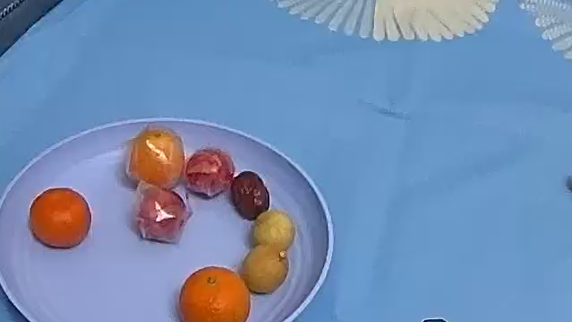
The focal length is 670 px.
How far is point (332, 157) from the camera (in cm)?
47.7
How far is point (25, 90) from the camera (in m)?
0.530
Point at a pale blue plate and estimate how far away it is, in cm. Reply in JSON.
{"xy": [103, 297], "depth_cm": 37.4}
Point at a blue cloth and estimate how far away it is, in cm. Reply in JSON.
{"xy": [441, 151], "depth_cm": 47.8}
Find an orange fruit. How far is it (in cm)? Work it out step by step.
Pixel: (212, 305)
Opposite edges: (178, 302), (249, 302)
Apparent size = 249 − 178 = 71 px
Physical size ≈ 3.7 cm
Depth = focal length × physical size ÷ apparent size = 670 × 3.7 ÷ 71 = 34.9 cm
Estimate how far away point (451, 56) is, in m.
0.574
